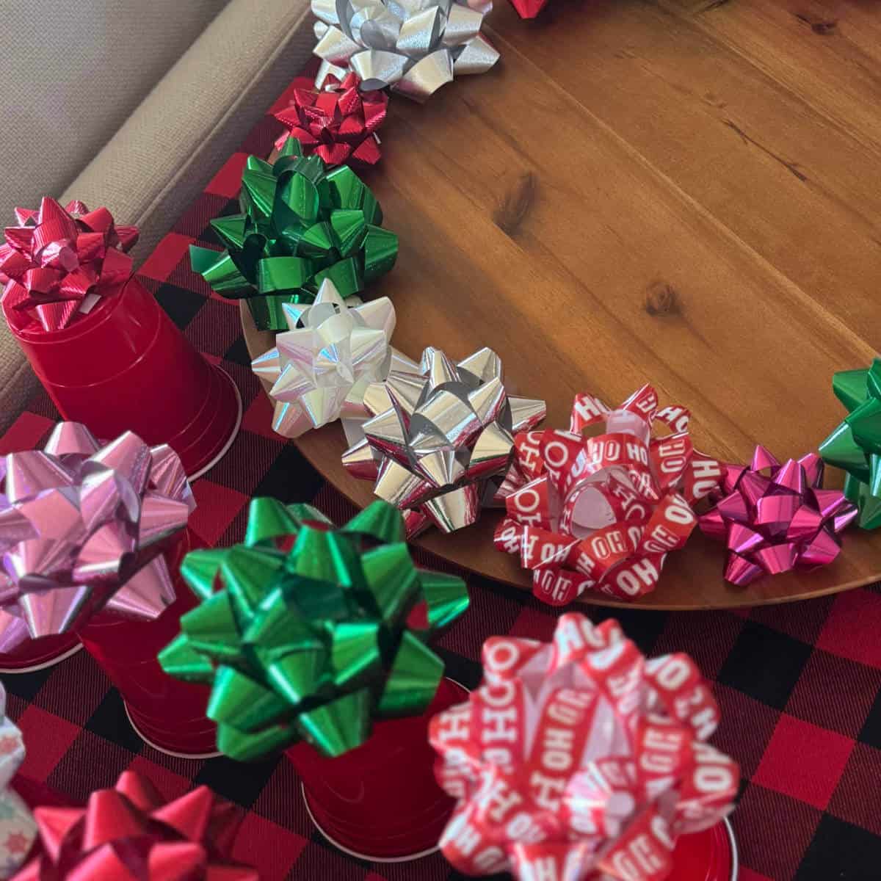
Is it the christmas gift bow near column 313, row 631 or the red gift bow near column 603, row 499 that's farther from the camera?
=> the red gift bow
Less than 150 cm between the lens and the upside down red plastic cup near column 148, row 681?
=> yes
Give the depth of the surface at column 669, row 349 relative to the camera. [centimeters]
=> 79.4 cm
Range to the silver gift bow near column 441, row 437? [centimeters]
=> 72.5 cm
How much distance lies between the silver gift bow near column 441, row 437 and the red gift bow near column 603, row 499, point to point? [centimeters]
=> 8.1 cm
In terms of depth, which comes first from the camera: the surface at column 719, row 41 or the surface at column 771, row 620?
=> the surface at column 771, row 620
Give me the direct distance from the surface at column 719, row 41 to the upside down red plastic cup near column 148, row 681. [centimeters]
=> 50.4 cm
